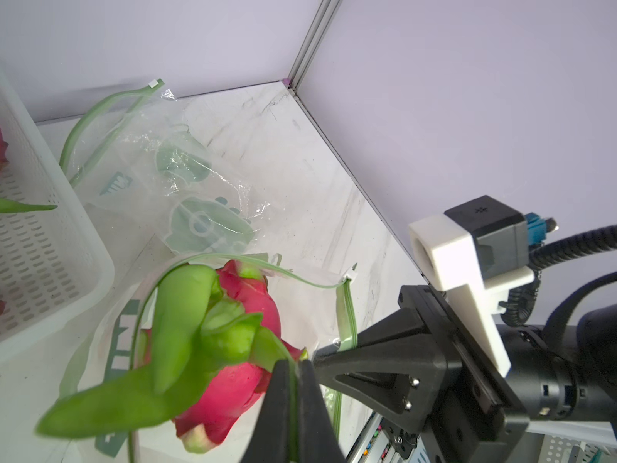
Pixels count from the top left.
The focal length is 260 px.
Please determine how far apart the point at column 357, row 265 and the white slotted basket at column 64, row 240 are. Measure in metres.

0.532

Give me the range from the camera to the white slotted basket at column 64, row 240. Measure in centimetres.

34.9

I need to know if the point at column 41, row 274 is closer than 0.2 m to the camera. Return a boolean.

false

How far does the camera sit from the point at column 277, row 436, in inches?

2.5

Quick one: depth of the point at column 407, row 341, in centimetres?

17.4

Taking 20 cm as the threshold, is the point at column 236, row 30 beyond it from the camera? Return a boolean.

true

